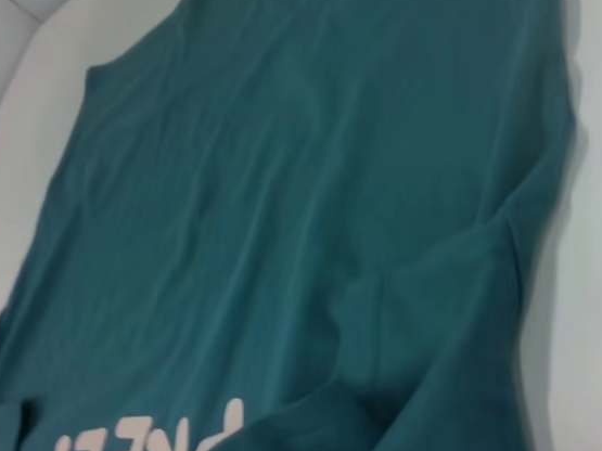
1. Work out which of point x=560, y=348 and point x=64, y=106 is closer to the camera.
Point x=560, y=348.
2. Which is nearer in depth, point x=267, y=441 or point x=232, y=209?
Point x=267, y=441.
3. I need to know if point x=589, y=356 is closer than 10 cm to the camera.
No.
